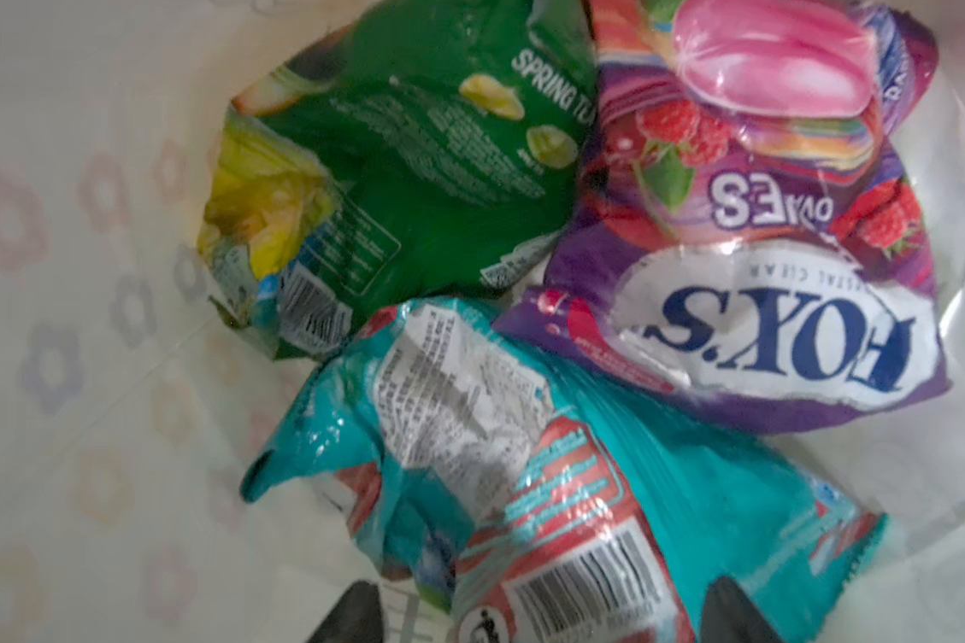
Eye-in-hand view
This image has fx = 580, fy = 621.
In the photo, compared with the candy packet located at 742,287, is the green packet located at 400,151 down or up?
up

Which horizontal direction does the candy packet located at 742,287 take toward the green packet located at 400,151 in this image, right or left?
left

